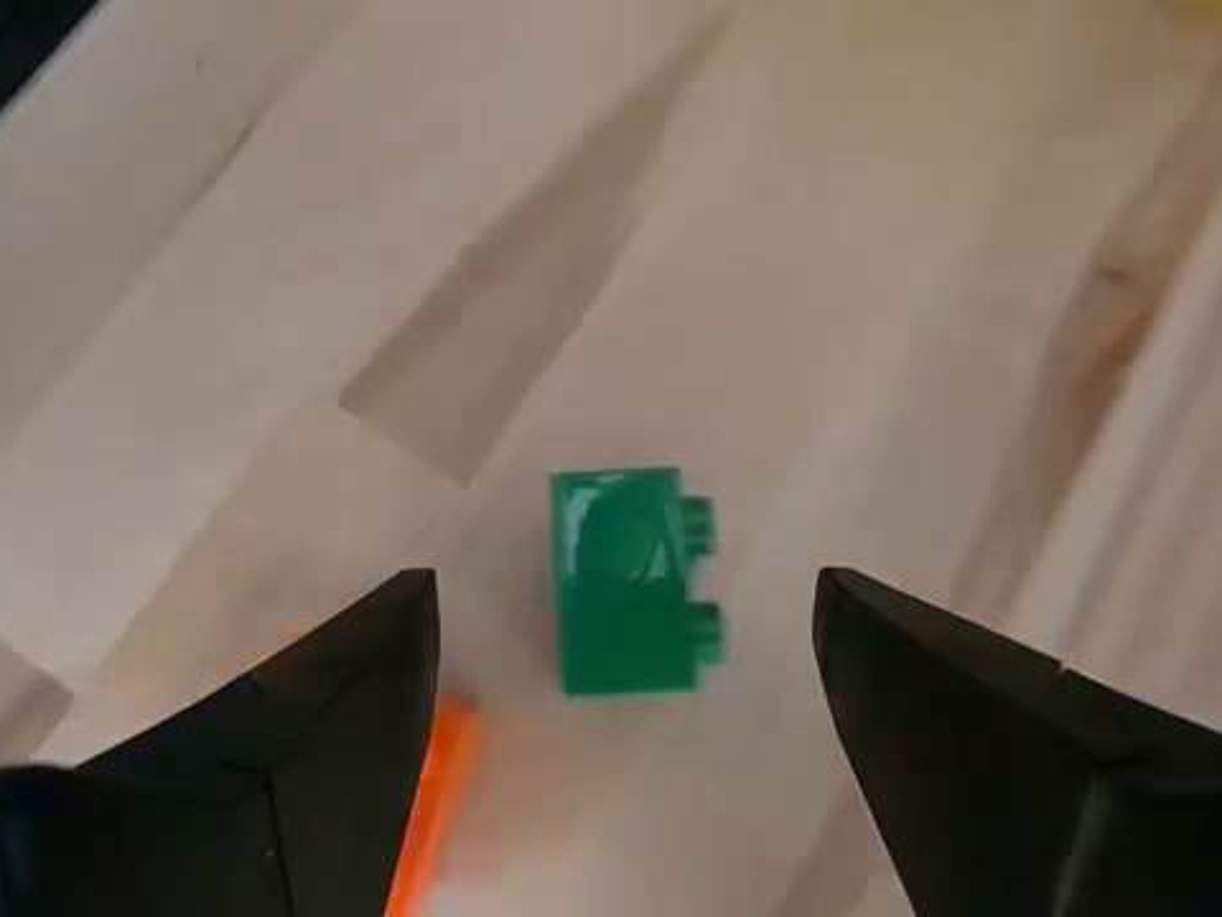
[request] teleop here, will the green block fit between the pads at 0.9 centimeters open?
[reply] No
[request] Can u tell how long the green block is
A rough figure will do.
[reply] 3 centimeters
